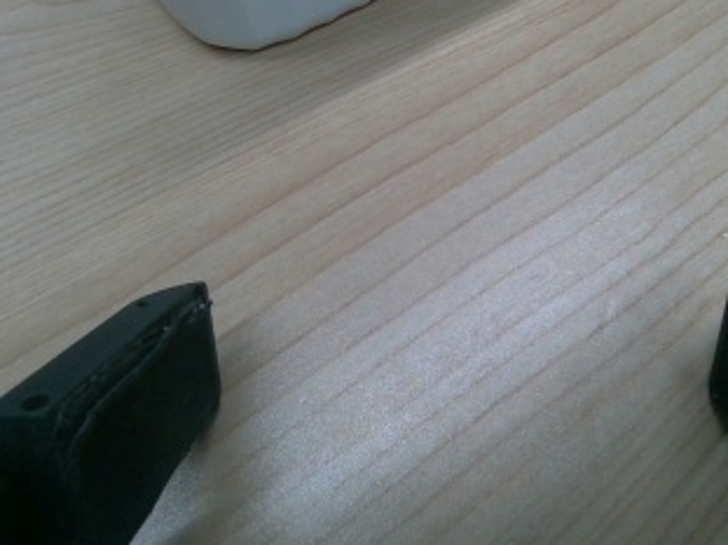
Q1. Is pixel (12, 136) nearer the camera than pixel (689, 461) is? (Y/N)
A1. N

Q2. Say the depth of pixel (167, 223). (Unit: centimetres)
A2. Around 12.3 cm

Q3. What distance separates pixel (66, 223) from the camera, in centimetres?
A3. Around 12.5 cm

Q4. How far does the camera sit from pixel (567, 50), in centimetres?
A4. Around 13.7 cm

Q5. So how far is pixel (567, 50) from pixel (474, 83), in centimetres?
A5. Around 3.0 cm

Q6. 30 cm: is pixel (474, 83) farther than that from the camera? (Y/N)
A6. N

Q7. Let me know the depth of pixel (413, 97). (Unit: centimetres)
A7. Around 13.4 cm

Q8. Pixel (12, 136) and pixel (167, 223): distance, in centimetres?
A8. Around 5.3 cm

